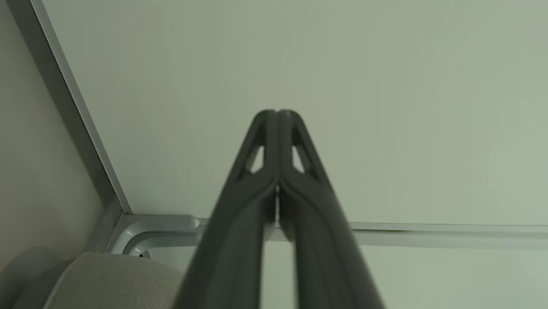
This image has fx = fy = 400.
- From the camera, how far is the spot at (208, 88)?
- Its depth is about 68.2 centimetres.
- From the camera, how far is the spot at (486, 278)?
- Its depth is about 99.7 centimetres.
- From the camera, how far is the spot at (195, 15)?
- Its depth is about 58.4 centimetres.
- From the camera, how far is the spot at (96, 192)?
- Its depth is about 93.3 centimetres.
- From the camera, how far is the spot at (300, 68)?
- Its depth is about 63.9 centimetres.
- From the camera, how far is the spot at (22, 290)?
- Its depth is about 70.7 centimetres.
